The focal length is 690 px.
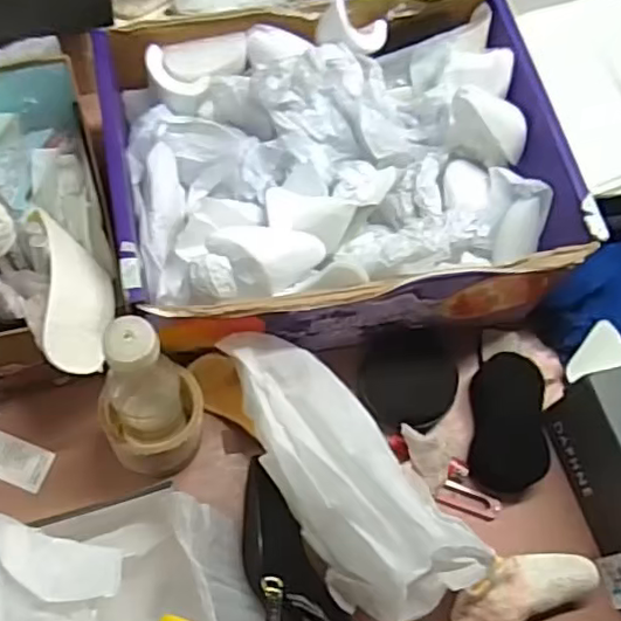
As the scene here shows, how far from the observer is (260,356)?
1.960 ft

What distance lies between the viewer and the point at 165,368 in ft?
1.844

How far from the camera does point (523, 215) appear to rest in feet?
2.233

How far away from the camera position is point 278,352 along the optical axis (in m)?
0.598

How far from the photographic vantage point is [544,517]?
26.24 inches

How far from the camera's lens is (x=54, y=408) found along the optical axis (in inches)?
25.36

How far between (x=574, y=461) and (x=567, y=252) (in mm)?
195

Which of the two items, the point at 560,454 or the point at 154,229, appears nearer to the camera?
the point at 154,229

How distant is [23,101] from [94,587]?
50.5 centimetres

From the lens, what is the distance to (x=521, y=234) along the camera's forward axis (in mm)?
685

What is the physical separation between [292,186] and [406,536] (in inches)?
13.57

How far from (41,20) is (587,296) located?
1.943 ft

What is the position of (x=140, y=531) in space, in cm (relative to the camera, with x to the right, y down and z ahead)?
(-14.5, 18.9, 55.3)

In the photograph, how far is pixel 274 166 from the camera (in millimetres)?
694

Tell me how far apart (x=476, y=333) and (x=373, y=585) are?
290mm

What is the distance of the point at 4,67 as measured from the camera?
0.689 metres

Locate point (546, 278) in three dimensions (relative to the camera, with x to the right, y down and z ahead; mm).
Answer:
(205, -23, 661)

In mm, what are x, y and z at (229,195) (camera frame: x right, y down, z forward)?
(-83, -107, 684)

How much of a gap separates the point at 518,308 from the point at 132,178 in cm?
38.2
